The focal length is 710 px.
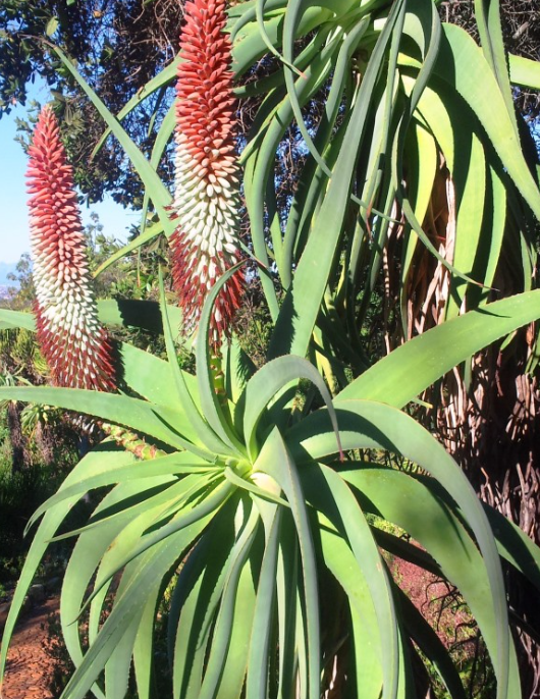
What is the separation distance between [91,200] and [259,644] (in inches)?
161

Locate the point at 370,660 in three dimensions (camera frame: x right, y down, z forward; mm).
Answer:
(195, 605, 1369)

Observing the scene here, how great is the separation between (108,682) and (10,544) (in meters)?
6.86

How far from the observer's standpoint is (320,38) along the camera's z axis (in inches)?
73.0

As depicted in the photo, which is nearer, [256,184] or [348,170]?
[348,170]

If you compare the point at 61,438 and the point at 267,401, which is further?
the point at 61,438

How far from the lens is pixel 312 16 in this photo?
5.94 feet

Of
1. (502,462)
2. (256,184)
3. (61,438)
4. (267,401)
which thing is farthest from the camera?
(61,438)

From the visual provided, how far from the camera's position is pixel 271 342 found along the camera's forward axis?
1.56 meters

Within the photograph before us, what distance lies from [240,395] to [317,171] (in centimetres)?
59

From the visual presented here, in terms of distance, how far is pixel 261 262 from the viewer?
1404mm

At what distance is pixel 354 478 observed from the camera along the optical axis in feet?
4.72

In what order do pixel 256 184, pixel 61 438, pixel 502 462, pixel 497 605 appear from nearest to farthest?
pixel 497 605
pixel 256 184
pixel 502 462
pixel 61 438

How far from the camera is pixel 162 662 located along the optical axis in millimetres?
3988

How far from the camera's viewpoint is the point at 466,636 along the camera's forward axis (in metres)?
4.04

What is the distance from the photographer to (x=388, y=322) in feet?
7.18

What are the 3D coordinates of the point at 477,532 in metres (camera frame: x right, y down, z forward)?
(0.32, 0.28, 1.10)

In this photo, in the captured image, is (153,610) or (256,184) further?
(256,184)

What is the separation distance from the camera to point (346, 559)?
4.49 ft

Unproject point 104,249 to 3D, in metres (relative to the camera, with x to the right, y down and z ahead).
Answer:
(-1.65, -1.00, 7.11)

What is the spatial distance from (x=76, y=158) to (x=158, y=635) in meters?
2.93

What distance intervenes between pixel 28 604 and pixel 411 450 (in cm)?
641

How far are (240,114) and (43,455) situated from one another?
28.7 feet
